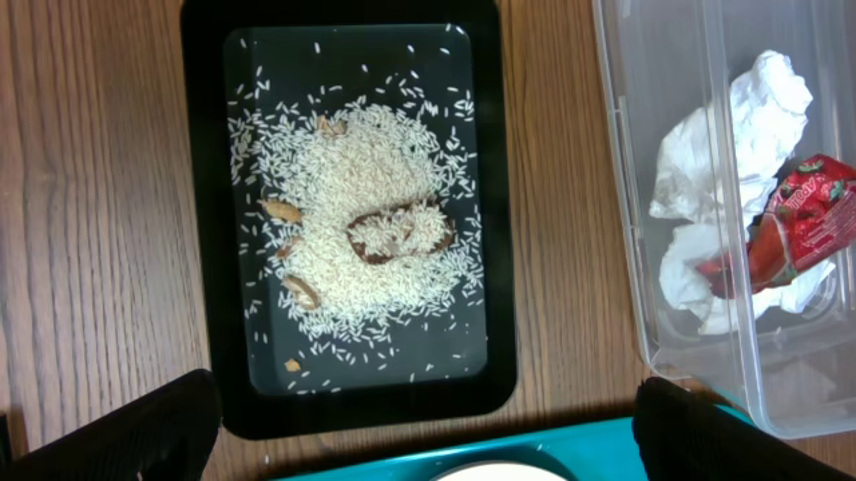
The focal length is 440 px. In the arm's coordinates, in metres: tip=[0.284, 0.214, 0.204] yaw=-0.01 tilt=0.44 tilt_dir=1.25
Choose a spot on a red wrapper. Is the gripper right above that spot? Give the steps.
Red wrapper: pixel (807, 229)
Spot straight below the gripper: (384, 280)
Gap right in the picture ≈ 0.293 m
Gap up in the picture ≈ 0.038 m
Picture right, in the arm's axes = (cos(yaw), sin(yaw)) = (cos(-0.01), sin(-0.01)) = (1.000, -0.010)
Picture up, in the arm's axes = (-sin(yaw), cos(yaw)) = (0.010, 1.000)
Move = gap right × picture right + gap up × picture up = 0.293 × (1.000, -0.010) + 0.038 × (0.010, 1.000) = (0.293, 0.035) m
New position = tip + move = (0.284, 0.214) + (0.293, 0.035) = (0.577, 0.249) m
Distance to move = √(0.293² + 0.035²) = 0.295 m
Lined up (within 0.02 m)? 0.295 ≥ 0.02, so no
